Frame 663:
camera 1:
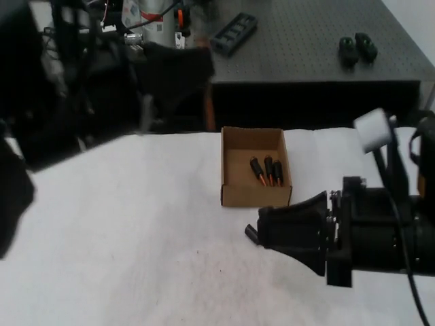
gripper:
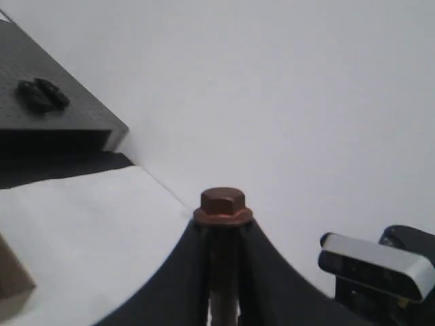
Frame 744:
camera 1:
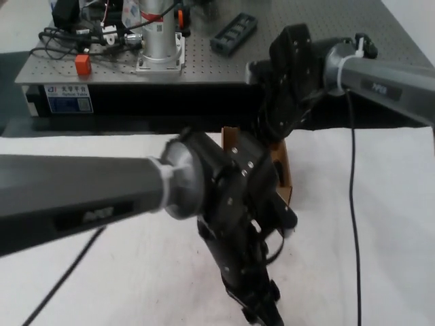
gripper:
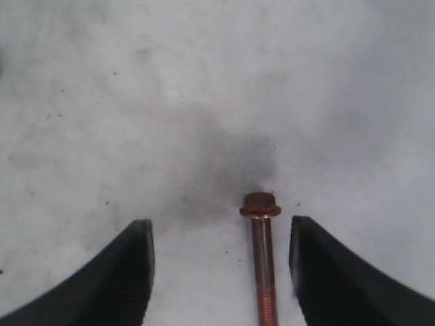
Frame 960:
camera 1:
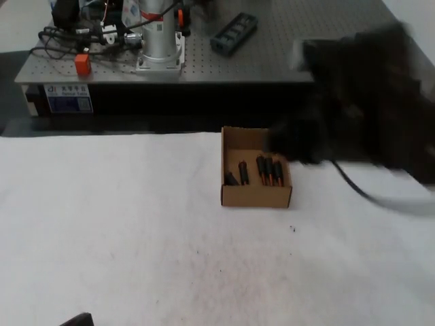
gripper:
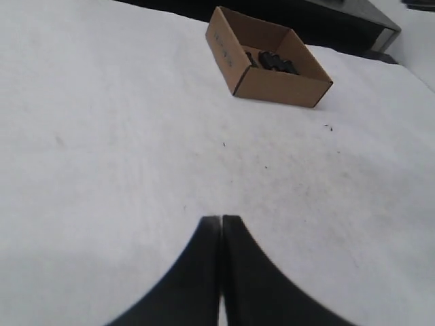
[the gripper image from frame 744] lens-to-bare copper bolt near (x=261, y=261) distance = 18cm
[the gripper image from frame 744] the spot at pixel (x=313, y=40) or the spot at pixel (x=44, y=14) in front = the spot at pixel (x=44, y=14)
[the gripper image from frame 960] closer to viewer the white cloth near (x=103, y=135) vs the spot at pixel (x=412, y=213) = the white cloth near (x=103, y=135)
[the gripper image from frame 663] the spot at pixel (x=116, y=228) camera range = 65cm
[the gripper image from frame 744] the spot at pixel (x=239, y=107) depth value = 19cm
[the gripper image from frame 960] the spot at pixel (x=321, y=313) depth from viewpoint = 6cm
